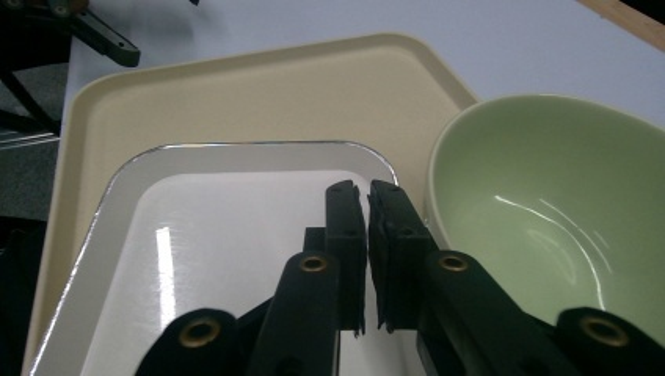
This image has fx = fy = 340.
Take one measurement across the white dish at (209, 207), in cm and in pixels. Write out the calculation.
True size ≈ 17.0 cm
Edge pixels: (59, 306), (358, 144)
Size in pixels = √((358 − 59)² + (306 − 144)²) = 340 px
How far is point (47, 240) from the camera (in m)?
0.165
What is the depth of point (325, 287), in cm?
6.4
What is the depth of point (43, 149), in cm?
104.6
